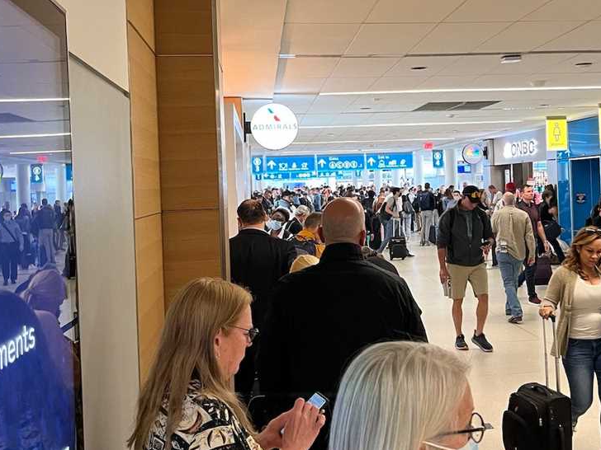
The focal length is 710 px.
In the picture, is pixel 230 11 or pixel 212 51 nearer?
pixel 212 51

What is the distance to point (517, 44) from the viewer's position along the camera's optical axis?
7.66 meters

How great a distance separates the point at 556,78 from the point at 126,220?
9.45 metres

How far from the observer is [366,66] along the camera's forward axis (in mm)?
8911

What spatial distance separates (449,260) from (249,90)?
446 cm

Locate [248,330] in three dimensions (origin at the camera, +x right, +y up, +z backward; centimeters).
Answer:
(-15, -31, -217)

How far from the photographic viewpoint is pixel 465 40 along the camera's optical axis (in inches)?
291

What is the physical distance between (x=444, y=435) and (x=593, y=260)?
10.8ft

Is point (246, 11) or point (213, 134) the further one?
point (246, 11)

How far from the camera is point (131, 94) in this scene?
116 inches

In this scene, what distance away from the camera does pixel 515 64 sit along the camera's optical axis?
30.0 feet

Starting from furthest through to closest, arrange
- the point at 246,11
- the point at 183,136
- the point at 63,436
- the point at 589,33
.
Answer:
1. the point at 589,33
2. the point at 246,11
3. the point at 183,136
4. the point at 63,436

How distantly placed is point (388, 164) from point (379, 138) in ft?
17.4

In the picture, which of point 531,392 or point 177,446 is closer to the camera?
point 177,446

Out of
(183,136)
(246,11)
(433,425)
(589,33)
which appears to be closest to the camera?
(433,425)

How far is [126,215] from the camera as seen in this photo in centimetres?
276

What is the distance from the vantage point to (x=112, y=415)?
2416 millimetres

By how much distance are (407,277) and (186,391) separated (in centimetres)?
1211

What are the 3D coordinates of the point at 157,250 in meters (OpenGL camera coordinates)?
(-0.69, -0.12, -3.58)

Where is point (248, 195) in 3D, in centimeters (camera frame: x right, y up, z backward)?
(-105, 62, -1491)

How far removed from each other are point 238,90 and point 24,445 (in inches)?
372

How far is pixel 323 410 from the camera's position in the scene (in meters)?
2.87

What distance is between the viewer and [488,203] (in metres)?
17.6
